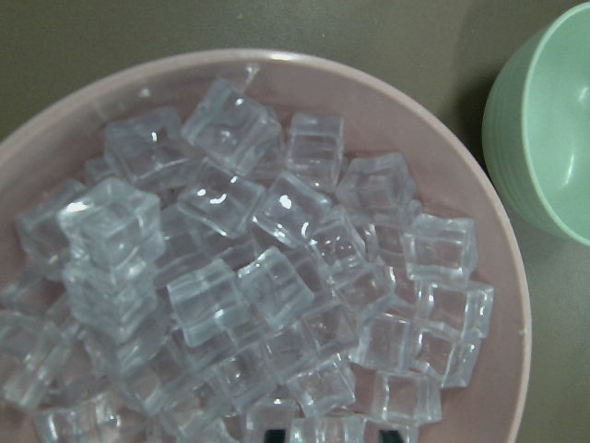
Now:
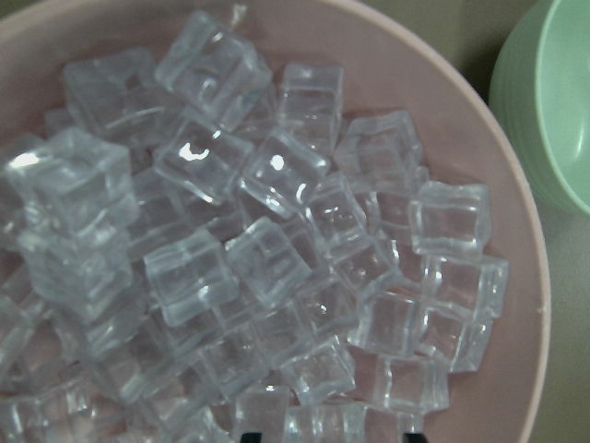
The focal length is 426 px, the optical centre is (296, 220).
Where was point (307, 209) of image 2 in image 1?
[311, 240]
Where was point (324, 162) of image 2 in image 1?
[326, 201]
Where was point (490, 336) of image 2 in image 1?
[479, 354]
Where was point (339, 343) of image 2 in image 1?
[341, 360]
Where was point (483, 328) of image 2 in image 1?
[472, 347]
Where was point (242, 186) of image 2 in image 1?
[254, 221]
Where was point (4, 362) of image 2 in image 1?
[45, 378]
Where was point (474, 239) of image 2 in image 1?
[460, 268]
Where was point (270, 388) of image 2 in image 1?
[277, 401]
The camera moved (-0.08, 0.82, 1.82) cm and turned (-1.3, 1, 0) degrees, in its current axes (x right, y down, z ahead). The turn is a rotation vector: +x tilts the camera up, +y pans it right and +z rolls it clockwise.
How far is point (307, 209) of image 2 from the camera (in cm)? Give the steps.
Same point in image 1: (311, 240)
Lens distortion: small
Corrected for the turn = (311, 240) rotated by (1.3, -1, 0) degrees = (304, 230)
Parallax in y = 230 - 209 = 21 px
Pixels from centre = 230 - 220 = 10 px
Depth = (focal length · move down - pixels from centre · move ahead) / parallax = (426 · 0.82 - 10 · 1.82) / 21 = (349.32 - 18.2) / 21 = 331.12 / 21 = 15.8 cm
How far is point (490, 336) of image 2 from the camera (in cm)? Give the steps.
Same point in image 1: (479, 354)
Lens distortion: small
Corrected for the turn = (479, 354) rotated by (1.3, -1, 0) degrees = (469, 343)
Parallax in x = 469 - 490 = -21 px
Pixels from centre = 469 - 296 = 173 px
Depth = (focal length · move right - pixels from centre · move ahead) / parallax = (426 · (-0.08) - 173 · 1.82) / (-21) = (-34.08 - 314.86) / (-21) = -348.94 / (-21) = 16.6 cm
